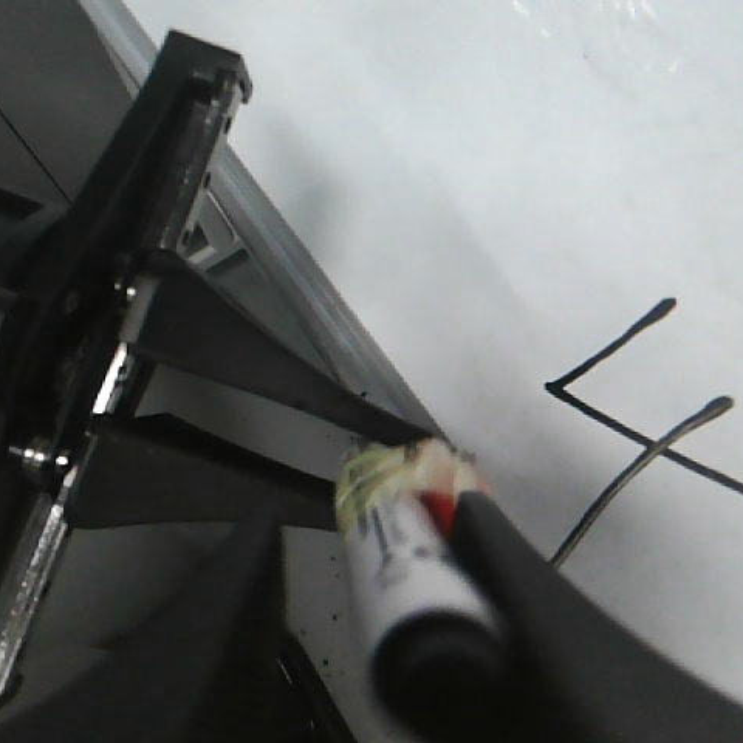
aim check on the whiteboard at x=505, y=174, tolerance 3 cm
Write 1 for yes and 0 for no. 0
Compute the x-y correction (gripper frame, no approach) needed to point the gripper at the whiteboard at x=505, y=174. 4.2 cm to the right / 4.2 cm up
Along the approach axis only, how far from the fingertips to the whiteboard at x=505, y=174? 13.3 cm
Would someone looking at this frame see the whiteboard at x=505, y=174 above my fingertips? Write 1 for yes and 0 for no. 1
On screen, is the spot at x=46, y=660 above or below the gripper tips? below
